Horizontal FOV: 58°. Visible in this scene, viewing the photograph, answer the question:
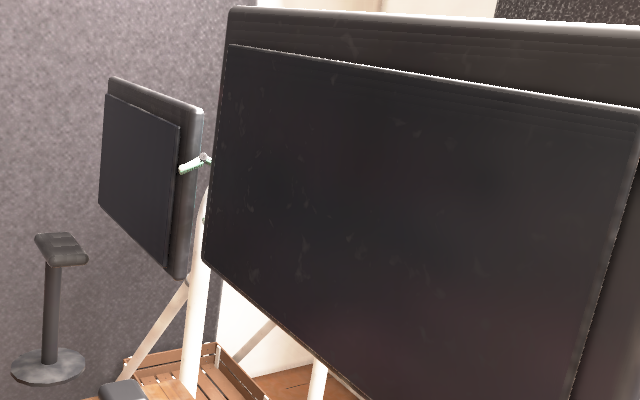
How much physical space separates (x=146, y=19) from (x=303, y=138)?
5.221 feet

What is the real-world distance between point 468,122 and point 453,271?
0.14 meters

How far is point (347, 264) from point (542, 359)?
0.25m

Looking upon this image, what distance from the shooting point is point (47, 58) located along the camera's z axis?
1.93 metres

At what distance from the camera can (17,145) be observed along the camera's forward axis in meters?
1.95

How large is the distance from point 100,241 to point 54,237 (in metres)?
0.84

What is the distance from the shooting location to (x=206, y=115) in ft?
7.64

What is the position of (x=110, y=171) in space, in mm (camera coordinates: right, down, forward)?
(-496, -67, 1358)

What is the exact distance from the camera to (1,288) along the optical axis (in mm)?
2052

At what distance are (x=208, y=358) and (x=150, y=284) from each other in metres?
0.48

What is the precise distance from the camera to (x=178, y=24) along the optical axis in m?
2.16

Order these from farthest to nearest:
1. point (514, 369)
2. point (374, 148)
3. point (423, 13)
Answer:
1. point (423, 13)
2. point (374, 148)
3. point (514, 369)

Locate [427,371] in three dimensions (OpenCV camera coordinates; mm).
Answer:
(107, 171, 572)

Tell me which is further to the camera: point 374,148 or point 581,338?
point 374,148

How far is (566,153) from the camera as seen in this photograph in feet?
1.48

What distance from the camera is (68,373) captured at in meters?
1.48

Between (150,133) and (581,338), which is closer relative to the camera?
(581,338)

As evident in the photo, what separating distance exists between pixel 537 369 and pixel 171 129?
31.31 inches

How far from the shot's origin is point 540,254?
1.544ft

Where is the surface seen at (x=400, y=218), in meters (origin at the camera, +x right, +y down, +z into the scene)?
(0.084, 0.019, 0.598)

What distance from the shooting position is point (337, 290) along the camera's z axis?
683mm

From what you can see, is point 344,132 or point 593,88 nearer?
point 593,88

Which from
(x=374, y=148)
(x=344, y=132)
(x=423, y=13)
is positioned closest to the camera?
(x=374, y=148)
